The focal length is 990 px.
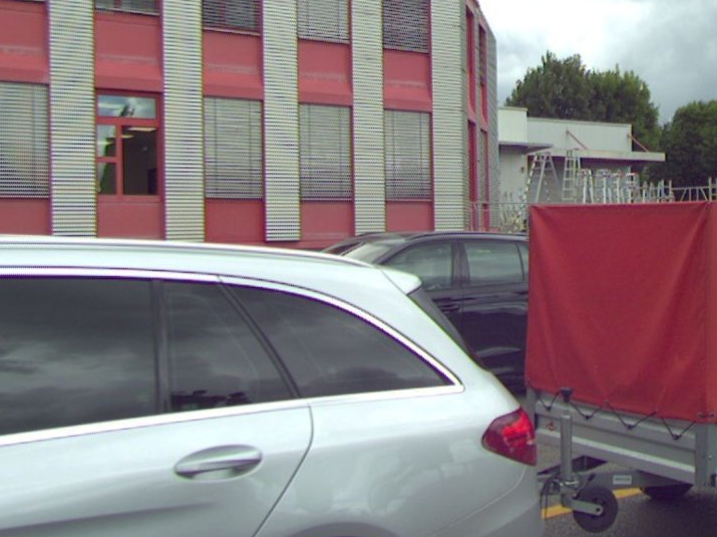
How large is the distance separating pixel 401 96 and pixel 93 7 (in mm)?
6948

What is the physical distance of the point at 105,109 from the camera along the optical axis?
22154 mm

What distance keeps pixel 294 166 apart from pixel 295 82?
175 cm

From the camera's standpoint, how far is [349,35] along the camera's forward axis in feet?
72.6

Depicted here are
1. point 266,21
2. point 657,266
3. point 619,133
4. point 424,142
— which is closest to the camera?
point 657,266

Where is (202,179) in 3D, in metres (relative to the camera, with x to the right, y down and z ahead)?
(-3.09, -1.73, 20.44)

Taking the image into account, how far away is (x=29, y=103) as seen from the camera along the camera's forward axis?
1890 cm

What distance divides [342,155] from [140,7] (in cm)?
517

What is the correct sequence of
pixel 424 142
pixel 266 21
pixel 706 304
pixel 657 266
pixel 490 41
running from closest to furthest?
1. pixel 706 304
2. pixel 657 266
3. pixel 266 21
4. pixel 424 142
5. pixel 490 41

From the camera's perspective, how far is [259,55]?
2110cm

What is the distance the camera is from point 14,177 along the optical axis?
18.8 m

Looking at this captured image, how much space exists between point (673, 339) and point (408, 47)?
1954cm

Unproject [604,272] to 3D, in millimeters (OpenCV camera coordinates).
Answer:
(1140, 21, 4476)

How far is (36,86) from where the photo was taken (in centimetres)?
1895

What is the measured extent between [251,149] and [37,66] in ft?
14.5

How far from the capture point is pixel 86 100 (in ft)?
63.3

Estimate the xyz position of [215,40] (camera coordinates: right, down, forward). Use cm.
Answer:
(-288, -454, 2067)

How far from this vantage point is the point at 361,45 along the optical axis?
72.5 feet

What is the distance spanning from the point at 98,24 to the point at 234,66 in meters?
2.80

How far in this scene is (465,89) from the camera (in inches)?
938

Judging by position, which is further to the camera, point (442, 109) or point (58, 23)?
point (442, 109)

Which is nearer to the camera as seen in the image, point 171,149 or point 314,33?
point 171,149

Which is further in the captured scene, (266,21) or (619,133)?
(619,133)
